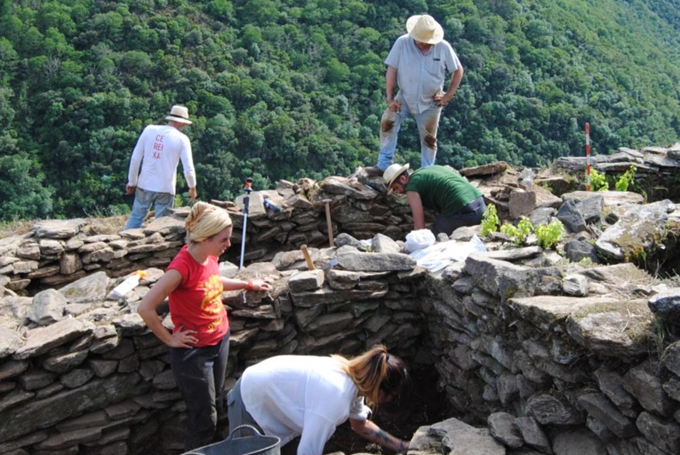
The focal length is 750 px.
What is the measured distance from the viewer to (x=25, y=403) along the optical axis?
201 inches

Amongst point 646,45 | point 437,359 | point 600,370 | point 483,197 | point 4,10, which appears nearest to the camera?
point 600,370

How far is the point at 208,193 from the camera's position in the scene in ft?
71.3

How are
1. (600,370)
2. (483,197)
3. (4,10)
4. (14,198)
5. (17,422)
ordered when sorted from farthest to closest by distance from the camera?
(4,10) → (14,198) → (483,197) → (17,422) → (600,370)

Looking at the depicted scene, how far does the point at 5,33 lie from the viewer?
27.9 m

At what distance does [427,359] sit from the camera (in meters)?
6.46

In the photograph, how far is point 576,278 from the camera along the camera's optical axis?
187 inches

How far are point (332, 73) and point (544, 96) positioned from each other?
7.69 metres

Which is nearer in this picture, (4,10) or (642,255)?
(642,255)

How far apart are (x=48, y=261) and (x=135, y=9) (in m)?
25.2

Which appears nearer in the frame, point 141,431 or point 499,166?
point 141,431

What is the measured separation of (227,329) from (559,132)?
71.9 ft

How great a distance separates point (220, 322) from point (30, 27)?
27.3 metres

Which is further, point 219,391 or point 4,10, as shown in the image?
point 4,10

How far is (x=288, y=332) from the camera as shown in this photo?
607cm

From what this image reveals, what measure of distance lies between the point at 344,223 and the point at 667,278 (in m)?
3.80

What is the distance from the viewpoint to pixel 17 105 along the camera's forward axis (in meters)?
26.0

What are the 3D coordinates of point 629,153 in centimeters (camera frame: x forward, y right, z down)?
(822, 320, -82)

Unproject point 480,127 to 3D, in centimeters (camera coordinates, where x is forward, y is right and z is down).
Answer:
(2352, 443, -316)

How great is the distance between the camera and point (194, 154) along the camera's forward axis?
23.4 m

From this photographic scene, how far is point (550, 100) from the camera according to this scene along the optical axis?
87.0 feet

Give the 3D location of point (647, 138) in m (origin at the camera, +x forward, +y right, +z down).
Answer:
(28.59, 11.82, -3.41)

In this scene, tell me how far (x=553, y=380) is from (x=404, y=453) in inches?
39.0
